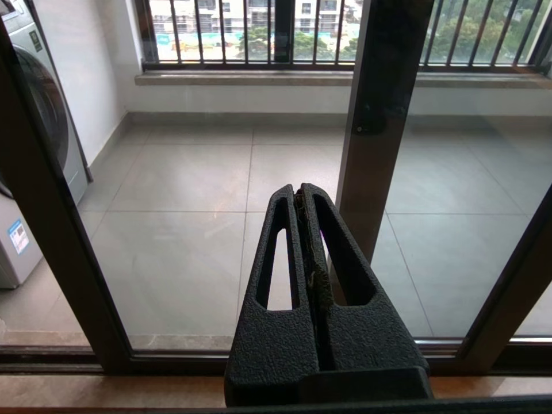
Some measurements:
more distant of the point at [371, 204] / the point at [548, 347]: the point at [548, 347]
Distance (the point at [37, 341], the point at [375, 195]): 109 cm
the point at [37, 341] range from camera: 108 cm
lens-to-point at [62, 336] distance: 110 cm
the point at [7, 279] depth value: 118 cm
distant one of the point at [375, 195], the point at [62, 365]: the point at [62, 365]
